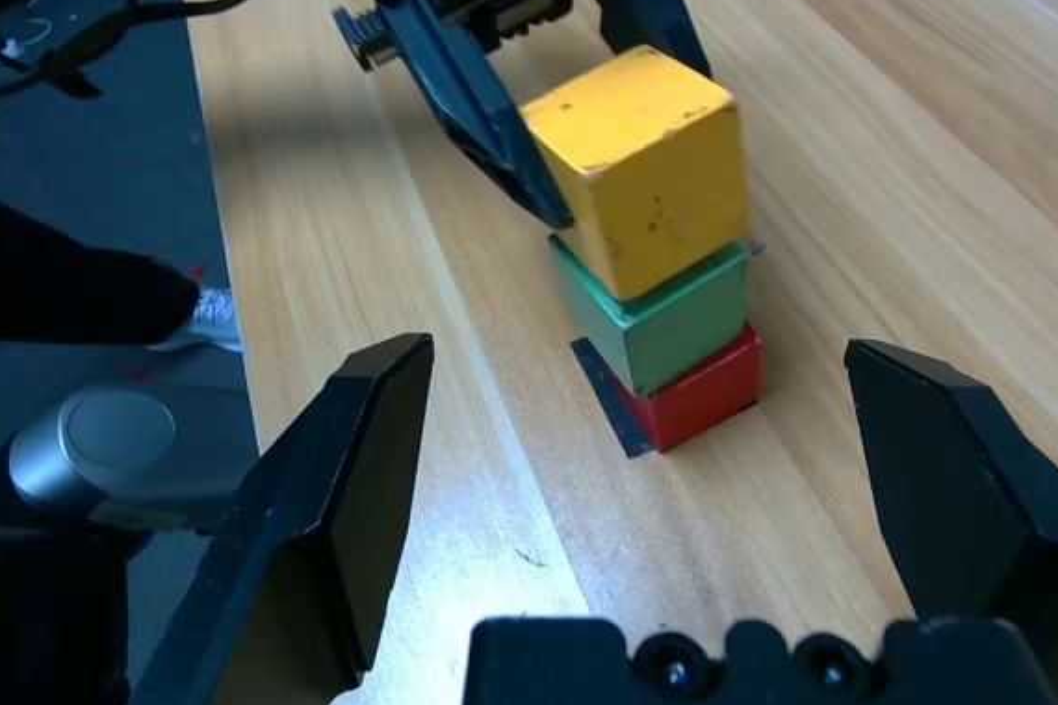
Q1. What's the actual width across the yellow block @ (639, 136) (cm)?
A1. 4.3 centimetres.

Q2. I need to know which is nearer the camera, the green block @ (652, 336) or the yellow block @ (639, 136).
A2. The yellow block.

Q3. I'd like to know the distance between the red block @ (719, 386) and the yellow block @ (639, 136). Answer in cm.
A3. 9.8 centimetres.

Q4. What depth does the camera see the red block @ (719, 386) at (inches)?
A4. 9.1 inches.

